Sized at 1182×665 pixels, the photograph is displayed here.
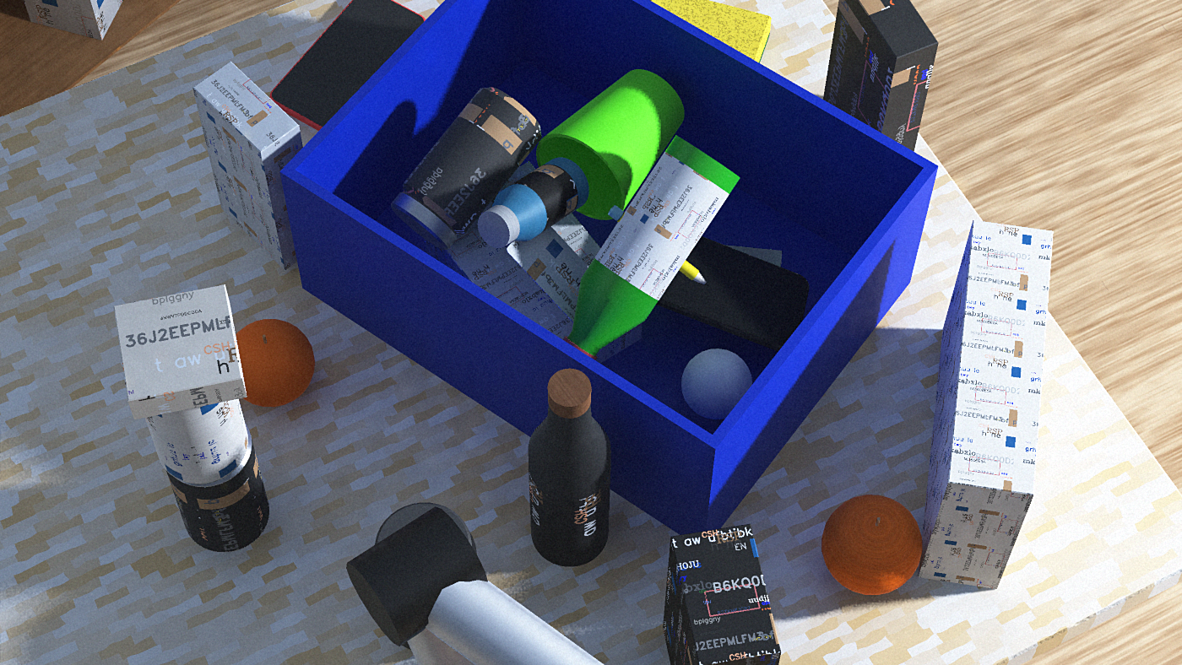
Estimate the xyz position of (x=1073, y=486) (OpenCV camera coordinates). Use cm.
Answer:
(37.8, 12.1, 180.0)

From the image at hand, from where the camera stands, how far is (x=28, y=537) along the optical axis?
5.812 ft

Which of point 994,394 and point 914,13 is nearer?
point 994,394

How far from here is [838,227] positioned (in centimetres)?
188.3

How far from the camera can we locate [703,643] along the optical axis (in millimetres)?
1556

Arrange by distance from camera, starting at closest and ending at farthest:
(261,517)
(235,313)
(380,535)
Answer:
1. (380,535)
2. (261,517)
3. (235,313)

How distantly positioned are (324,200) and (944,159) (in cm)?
117.2

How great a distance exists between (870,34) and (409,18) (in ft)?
1.434

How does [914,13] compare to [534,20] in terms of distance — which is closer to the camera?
[914,13]

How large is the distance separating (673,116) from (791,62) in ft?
0.678

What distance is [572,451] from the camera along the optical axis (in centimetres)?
162.1

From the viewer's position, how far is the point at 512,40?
1.956 m

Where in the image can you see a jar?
[467, 167]

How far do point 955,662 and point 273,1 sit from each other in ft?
4.745

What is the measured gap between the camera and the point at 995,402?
5.415ft

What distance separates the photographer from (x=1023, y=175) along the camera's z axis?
2706 millimetres

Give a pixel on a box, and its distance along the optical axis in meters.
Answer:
[249,157], 1.775 meters

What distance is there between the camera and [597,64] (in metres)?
1.929

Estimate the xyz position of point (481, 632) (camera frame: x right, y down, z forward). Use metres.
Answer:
(-0.069, 0.190, 1.456)
